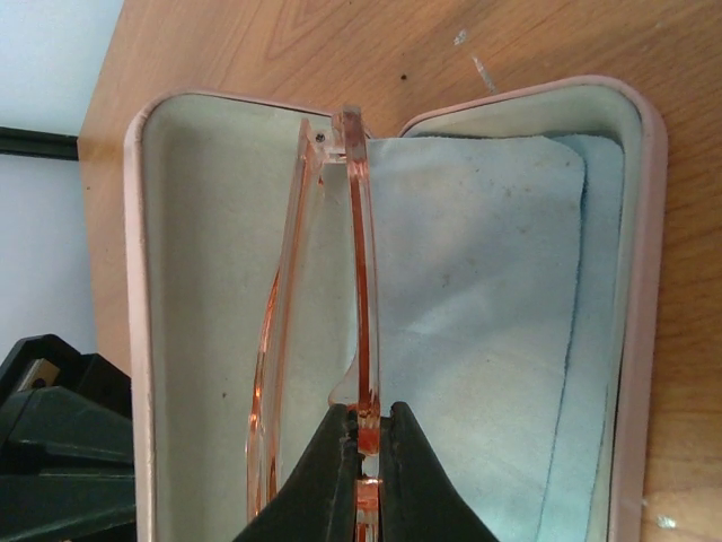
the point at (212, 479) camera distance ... 4 inches
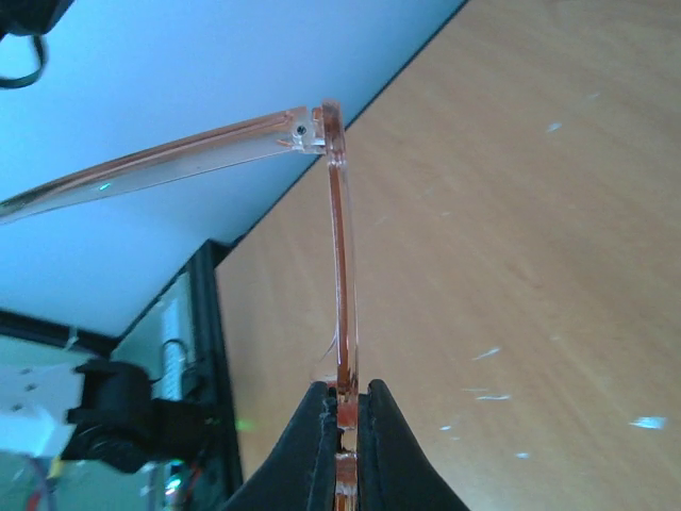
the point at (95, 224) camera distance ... 24 inches
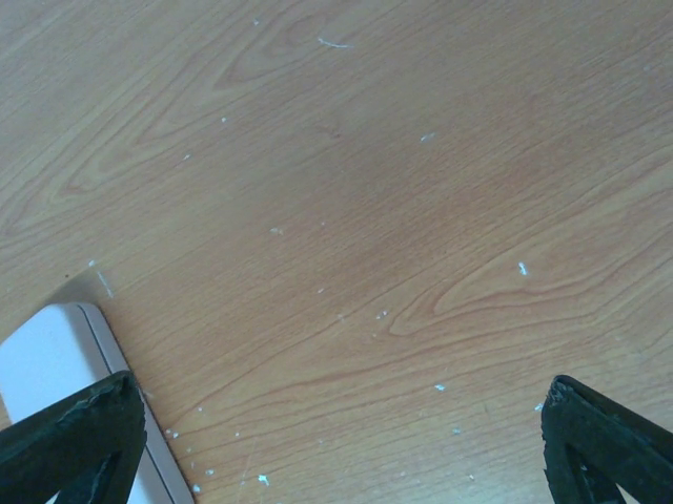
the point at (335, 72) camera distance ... 10 inches
